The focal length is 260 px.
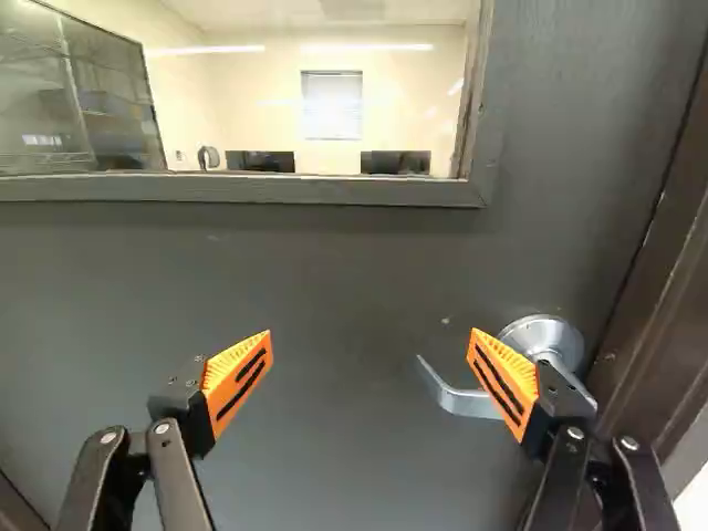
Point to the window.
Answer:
(256, 100)

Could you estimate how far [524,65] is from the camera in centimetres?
17.3

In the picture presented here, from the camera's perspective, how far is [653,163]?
0.610 ft

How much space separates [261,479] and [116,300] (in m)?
0.281

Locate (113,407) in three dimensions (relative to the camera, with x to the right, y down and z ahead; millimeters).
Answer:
(-305, 159, 313)

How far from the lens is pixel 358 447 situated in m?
0.311

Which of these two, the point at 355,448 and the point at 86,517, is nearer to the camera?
the point at 86,517

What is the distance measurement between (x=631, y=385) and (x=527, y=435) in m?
0.188

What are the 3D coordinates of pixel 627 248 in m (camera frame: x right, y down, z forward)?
(0.214, -0.024, 0.209)

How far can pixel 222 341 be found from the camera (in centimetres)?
26.7

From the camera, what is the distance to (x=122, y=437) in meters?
0.102

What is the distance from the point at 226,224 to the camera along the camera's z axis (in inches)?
8.93

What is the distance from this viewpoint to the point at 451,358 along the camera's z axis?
260mm

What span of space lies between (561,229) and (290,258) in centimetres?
22.7

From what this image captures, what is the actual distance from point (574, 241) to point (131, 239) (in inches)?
15.21

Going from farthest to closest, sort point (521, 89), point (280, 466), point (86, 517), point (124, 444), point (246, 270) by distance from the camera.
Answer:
1. point (280, 466)
2. point (246, 270)
3. point (521, 89)
4. point (124, 444)
5. point (86, 517)

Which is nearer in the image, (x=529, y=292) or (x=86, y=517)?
(x=86, y=517)

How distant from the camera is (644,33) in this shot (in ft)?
0.527
